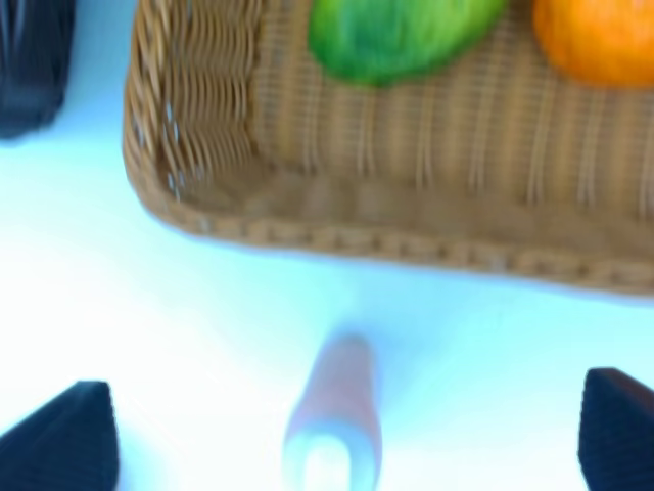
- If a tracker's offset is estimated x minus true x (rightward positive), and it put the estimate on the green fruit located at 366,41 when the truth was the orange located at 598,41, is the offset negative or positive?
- Negative.
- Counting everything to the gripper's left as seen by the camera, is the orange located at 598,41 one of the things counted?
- No.
